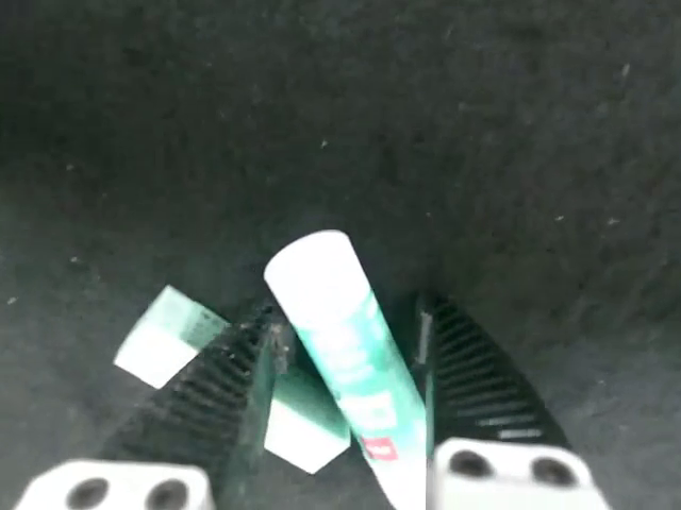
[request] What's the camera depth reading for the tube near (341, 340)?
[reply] 111 millimeters.
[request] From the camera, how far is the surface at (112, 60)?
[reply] 98 millimeters.
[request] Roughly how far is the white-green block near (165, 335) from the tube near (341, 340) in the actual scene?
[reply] 41 millimeters.
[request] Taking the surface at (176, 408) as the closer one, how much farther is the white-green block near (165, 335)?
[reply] 21 millimeters.
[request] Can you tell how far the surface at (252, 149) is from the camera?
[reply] 105 millimeters.
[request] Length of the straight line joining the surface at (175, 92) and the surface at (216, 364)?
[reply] 57 millimeters.
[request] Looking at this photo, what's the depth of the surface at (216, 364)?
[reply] 102 millimeters.
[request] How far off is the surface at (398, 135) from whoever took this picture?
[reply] 104 millimeters.
